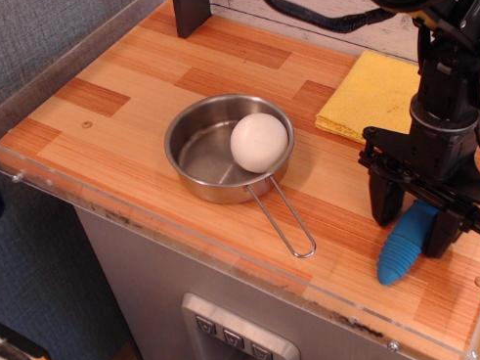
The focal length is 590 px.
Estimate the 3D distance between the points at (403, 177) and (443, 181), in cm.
3.5
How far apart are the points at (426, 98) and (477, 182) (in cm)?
6.8
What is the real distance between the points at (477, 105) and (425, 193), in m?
0.081
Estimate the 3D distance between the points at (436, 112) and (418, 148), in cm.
3.2
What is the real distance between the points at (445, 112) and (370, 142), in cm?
7.9
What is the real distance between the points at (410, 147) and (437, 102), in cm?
4.2
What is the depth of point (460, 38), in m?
0.278
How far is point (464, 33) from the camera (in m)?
0.278
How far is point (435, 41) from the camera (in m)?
0.341
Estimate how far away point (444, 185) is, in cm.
36.5
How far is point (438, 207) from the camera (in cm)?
38.6
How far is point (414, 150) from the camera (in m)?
0.366
